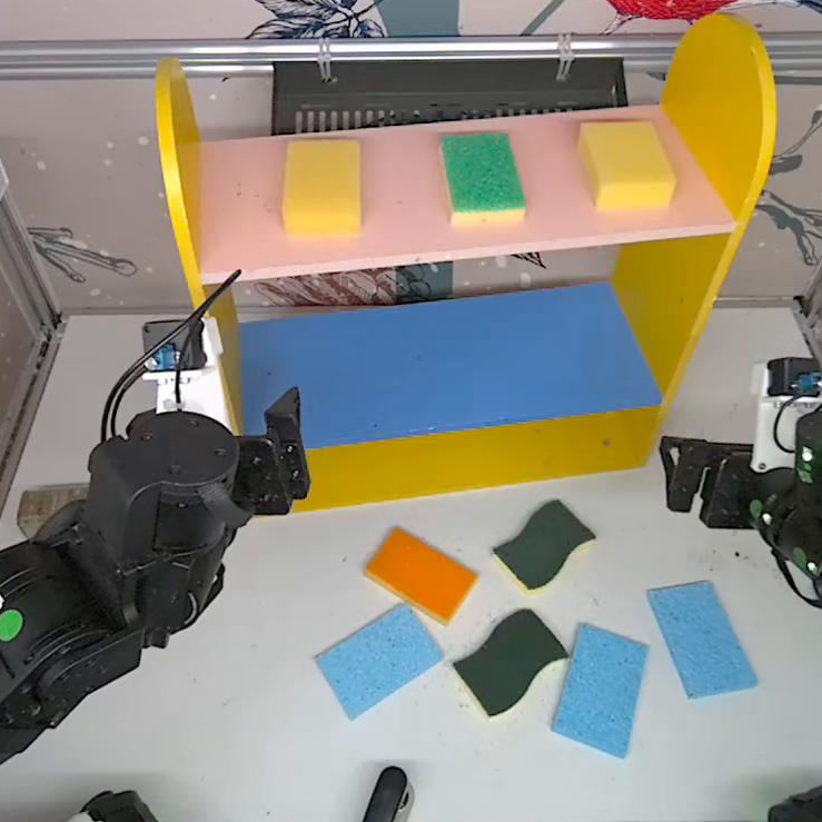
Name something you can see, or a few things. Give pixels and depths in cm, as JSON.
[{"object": "green yellow sponge", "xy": [482, 171], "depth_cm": 75.6}, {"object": "orange sponge", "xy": [419, 577], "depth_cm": 94.8}, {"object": "pink upper shelf board", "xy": [404, 223], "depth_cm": 73.9}, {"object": "black silver handheld tool", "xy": [392, 801], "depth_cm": 74.7}, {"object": "black vent panel", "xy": [304, 96], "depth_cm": 94.8}]
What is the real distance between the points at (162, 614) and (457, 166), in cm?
49.4
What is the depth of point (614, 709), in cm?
84.0
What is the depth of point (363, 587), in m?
0.955
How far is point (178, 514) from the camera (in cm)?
40.9
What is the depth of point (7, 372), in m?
1.189
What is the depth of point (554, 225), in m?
0.744
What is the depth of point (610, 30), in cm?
96.4
